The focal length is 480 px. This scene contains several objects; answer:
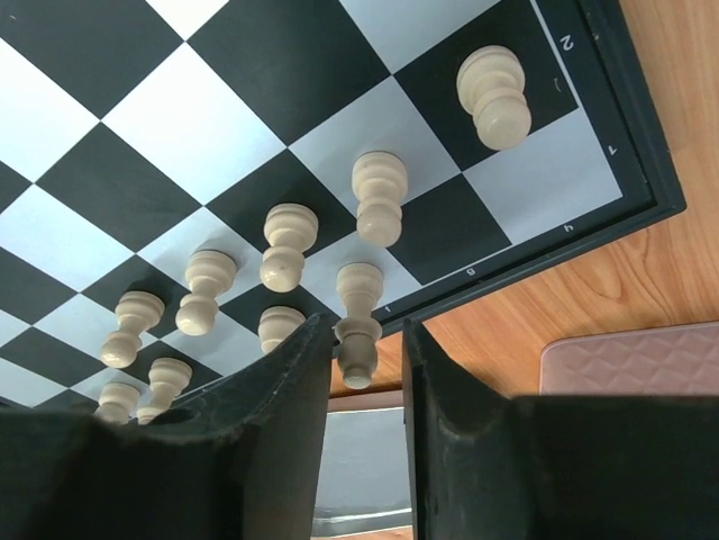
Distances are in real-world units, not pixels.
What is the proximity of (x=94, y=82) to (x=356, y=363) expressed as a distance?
0.332 ft

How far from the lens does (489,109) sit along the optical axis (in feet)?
0.33

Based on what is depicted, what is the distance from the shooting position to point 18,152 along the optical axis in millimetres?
141

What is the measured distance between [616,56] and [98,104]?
0.432 ft

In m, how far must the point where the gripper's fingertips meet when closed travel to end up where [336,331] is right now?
0.009

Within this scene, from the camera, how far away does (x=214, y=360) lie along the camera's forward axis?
8.42 inches

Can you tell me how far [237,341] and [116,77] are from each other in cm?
11.2

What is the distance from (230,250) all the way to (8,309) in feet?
0.33

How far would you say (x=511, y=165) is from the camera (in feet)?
0.45

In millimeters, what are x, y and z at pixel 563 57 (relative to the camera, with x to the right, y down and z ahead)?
(50, -51, 114)

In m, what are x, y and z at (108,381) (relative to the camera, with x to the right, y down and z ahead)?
(-0.118, 0.052, 0.231)

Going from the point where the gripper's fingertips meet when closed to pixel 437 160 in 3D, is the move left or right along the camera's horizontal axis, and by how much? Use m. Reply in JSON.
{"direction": "right", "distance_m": 0.020}

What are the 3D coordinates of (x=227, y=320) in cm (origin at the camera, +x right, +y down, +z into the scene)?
(-5.2, 2.0, 19.3)

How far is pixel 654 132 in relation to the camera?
0.13 m

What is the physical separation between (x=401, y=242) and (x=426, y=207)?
0.053 ft

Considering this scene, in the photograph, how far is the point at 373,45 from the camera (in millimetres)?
114

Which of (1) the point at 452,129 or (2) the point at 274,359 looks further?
(1) the point at 452,129

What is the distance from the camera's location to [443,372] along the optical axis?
3.75 inches

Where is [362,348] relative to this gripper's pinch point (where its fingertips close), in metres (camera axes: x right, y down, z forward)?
(-0.001, 0.006, -0.006)

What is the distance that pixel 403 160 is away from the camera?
0.448 ft

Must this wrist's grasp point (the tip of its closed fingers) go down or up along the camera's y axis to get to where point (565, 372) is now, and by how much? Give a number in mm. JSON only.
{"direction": "down", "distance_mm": 30}

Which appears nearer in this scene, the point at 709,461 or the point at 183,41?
the point at 709,461

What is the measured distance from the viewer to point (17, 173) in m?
0.15

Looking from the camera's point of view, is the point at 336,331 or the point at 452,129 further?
the point at 336,331

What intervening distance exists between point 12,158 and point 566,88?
15.5 centimetres

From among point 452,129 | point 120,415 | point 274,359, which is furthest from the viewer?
point 120,415

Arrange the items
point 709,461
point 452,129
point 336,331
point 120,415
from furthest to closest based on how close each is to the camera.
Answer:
point 120,415
point 336,331
point 452,129
point 709,461
